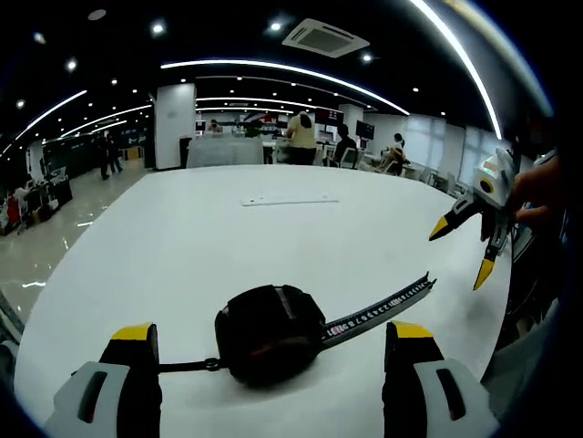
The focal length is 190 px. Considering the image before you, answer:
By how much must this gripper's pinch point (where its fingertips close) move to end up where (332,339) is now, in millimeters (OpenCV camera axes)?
(50, 54, 58)

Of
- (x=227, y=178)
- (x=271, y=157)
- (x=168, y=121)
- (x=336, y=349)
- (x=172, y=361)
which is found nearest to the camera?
(x=172, y=361)

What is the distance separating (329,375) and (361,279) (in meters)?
0.158

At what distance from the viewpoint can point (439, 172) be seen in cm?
394.4

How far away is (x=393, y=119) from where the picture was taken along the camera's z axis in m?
5.090

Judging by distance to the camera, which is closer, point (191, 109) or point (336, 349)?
point (336, 349)

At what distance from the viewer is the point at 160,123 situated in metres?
4.222

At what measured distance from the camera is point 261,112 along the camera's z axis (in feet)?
17.888

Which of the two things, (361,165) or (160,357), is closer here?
(160,357)

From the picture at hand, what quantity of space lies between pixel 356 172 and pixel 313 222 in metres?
0.899

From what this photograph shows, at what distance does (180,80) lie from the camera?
3.767 m

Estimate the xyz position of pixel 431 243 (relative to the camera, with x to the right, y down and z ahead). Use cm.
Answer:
(38.3, 2.9, 38.4)

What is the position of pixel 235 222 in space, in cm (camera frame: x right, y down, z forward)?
(-9.7, -2.0, 40.0)

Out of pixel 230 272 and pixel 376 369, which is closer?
pixel 376 369

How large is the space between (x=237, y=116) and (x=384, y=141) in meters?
5.183

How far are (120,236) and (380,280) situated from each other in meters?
0.502

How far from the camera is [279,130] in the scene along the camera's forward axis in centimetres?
552.8

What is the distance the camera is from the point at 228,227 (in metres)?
0.376

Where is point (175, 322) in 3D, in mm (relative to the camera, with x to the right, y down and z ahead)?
(-119, 102, 177)

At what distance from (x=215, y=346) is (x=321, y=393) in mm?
112

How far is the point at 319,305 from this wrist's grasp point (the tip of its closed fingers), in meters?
0.120

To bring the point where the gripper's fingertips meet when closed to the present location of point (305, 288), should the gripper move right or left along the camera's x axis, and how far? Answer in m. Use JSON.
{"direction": "right", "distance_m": 0.029}

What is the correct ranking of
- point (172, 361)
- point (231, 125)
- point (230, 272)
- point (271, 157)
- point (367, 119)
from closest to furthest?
point (172, 361) < point (230, 272) < point (271, 157) < point (231, 125) < point (367, 119)

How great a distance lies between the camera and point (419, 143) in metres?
4.454

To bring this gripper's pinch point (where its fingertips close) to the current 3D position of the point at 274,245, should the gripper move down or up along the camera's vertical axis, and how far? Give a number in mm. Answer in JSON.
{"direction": "up", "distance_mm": 35}

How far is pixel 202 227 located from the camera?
0.368 metres

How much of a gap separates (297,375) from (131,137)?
274.90 inches
